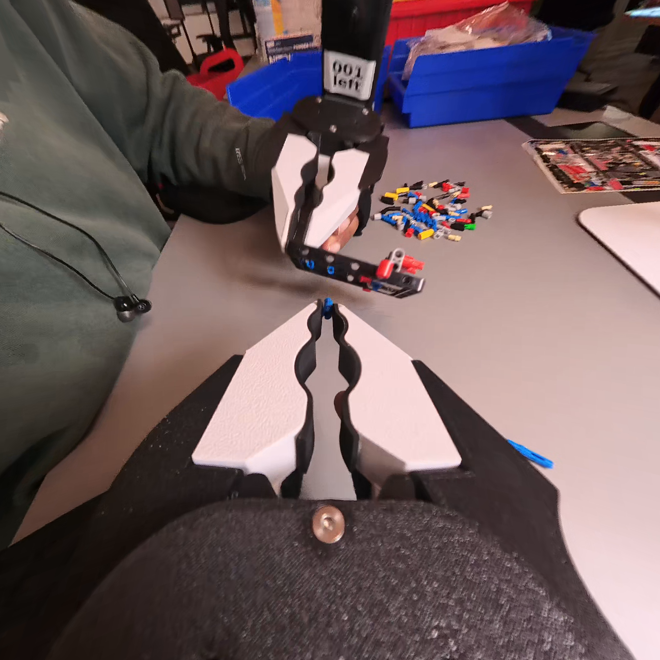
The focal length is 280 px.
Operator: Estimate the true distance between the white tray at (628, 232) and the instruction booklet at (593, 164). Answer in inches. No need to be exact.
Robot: 7 inches
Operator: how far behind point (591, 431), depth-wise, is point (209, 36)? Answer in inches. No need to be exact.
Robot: 126 inches
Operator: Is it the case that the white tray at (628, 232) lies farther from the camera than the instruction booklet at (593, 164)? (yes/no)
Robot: no
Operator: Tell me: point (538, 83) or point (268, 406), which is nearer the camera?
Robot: point (268, 406)
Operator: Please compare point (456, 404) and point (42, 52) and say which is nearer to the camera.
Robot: point (456, 404)
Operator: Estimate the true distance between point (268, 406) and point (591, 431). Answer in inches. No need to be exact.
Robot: 8 inches
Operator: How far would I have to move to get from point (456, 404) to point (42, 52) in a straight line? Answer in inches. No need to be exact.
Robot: 15 inches
